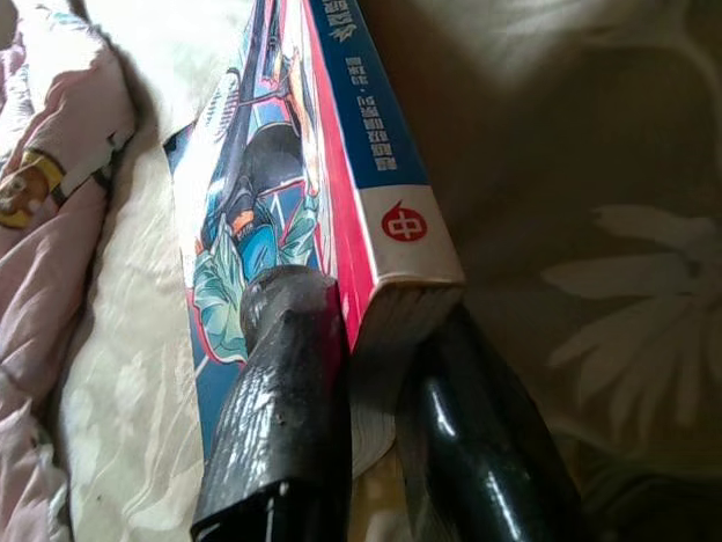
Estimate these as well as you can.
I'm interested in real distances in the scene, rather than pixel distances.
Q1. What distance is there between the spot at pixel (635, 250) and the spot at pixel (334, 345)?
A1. approx 7.8 cm

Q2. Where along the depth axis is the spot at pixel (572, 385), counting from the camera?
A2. Depth: 10.8 cm.

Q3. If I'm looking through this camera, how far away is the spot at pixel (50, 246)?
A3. The camera is 37.5 cm from the spot at pixel (50, 246).

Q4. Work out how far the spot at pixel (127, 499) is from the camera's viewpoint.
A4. Depth: 23.7 cm.

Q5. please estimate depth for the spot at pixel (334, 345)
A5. The spot at pixel (334, 345) sits about 6.6 cm away.

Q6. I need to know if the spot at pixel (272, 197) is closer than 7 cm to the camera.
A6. No.

